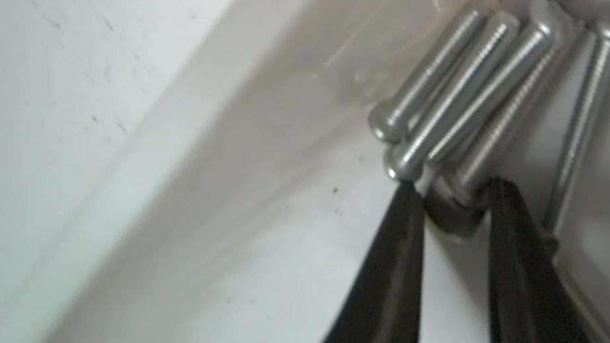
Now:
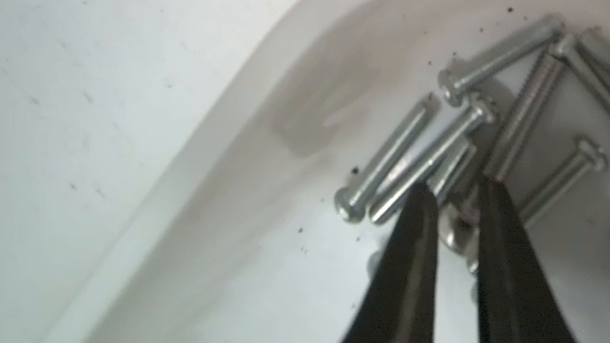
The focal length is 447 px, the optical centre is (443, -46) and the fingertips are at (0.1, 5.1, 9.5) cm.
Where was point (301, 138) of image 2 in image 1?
[344, 82]
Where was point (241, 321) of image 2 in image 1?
[268, 281]
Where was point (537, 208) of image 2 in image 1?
out of view
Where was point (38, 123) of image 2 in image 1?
[59, 49]
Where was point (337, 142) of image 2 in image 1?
[387, 89]
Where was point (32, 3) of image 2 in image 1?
out of view
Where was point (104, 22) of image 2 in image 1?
out of view
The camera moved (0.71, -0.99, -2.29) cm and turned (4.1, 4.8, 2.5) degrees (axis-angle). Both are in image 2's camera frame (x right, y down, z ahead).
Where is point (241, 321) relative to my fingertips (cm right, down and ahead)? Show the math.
Same point in image 1: (268, 281)
Lens distortion: small, but non-square pixels can throw off triangulation
Depth by eye ≈ 12.2 cm
Right of the camera ≈ -5.5 cm
Down from the camera ≈ 9.4 cm
Offset = (right, down, depth) - fingertips = (-5.5, 9.4, 12.2) - (0.1, 5.1, 9.5) = (-5.6, 4.3, 2.7) cm
Between the fingers? no
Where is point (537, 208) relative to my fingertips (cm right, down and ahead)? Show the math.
Same point in image 1: out of view, so can't triangulate
Depth by eye ≈ 11.1 cm
Right of the camera ≈ 2.3 cm
Down from the camera ≈ 5.9 cm
Offset = (right, down, depth) - fingertips = (2.3, 5.9, 11.1) - (0.1, 5.1, 9.5) = (2.2, 0.8, 1.6) cm
Between the fingers? maybe
